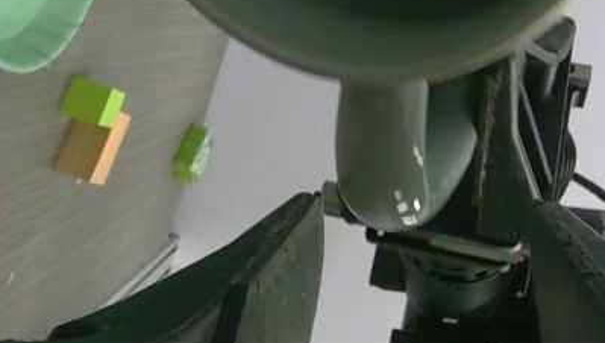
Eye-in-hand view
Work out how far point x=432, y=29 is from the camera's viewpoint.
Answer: 0.117m
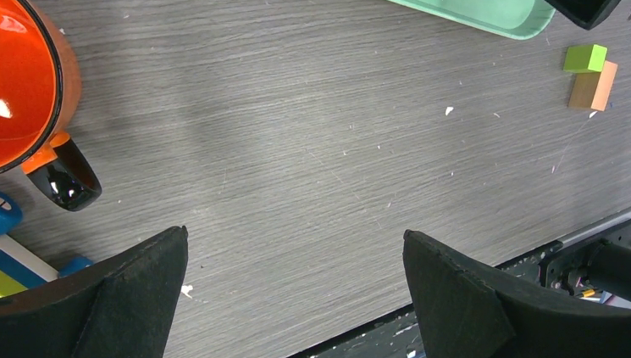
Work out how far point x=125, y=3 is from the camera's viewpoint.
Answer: 0.220m
